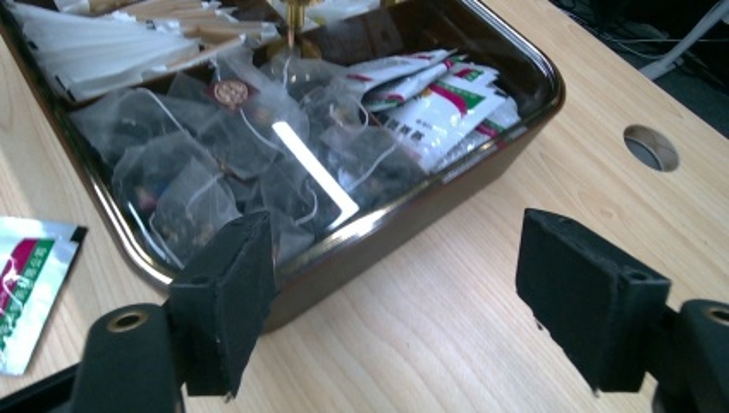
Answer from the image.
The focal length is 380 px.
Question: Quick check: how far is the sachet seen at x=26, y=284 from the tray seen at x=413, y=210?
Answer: 18.2 cm

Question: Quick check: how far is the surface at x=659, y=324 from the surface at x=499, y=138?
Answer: 14.1 cm

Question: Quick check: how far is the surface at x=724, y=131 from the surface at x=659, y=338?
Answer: 194.3 cm

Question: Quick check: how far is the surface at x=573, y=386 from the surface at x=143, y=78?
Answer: 27.1 cm

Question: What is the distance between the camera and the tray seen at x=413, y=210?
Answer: 16.7 cm

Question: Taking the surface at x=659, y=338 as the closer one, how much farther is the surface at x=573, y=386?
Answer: 13.6 cm

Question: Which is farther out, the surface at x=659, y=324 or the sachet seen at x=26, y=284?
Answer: the sachet seen at x=26, y=284

